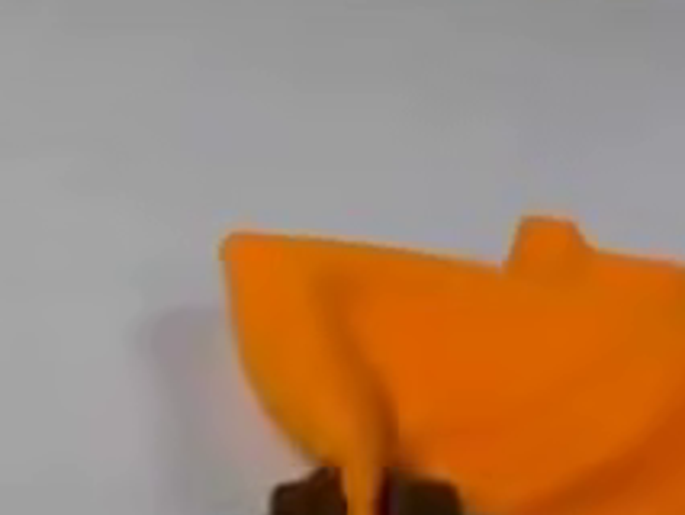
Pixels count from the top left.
- Let me know the depth of the spot at pixel (397,146).
- 40.0 cm.
- Let me know the depth of the spot at pixel (519,439).
- 26.8 cm.
- Let me know the depth of the spot at pixel (683,123).
- 43.6 cm.
- Let me know the depth of the spot at pixel (509,78).
- 46.1 cm.
- Let me know the depth of the spot at pixel (297,445).
- 25.9 cm.
